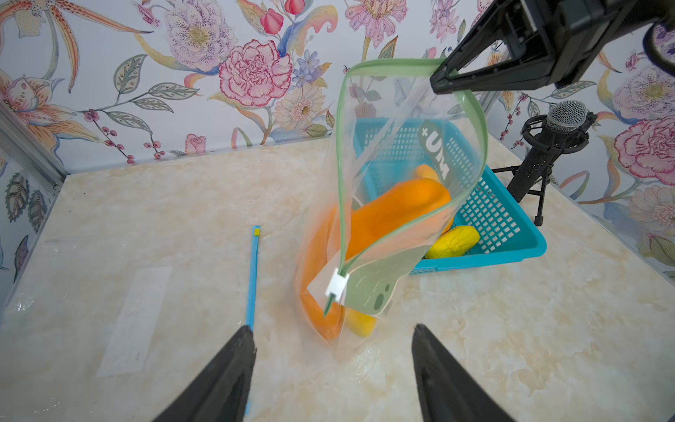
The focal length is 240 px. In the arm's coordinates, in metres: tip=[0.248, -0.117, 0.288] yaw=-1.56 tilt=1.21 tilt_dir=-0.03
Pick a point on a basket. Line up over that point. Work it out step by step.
Basket: at (511, 251)
Where the gripper would land: (313, 404)
Gap right in the picture ~ 0.274 m
Gap up in the picture ~ 0.155 m
Picture right, in the arm's axes = (cos(yaw), sin(yaw)) = (cos(-1.56), sin(-1.56)) = (0.011, -1.000)
Picture up, in the arm's axes = (-sin(yaw), cos(yaw)) = (1.000, 0.011)
Move = gap right * picture right + gap up * picture up = 0.274 * (0.011, -1.000) + 0.155 * (1.000, 0.011) = (0.158, -0.272) m
Target = tip + move = (0.248, -0.117) + (0.158, -0.272) = (0.406, -0.389) m
Length of the move = sqrt(0.158**2 + (-0.272)**2) = 0.315 m
Lined up before moving (within 0.02 m)? 0.315 >= 0.02, so no
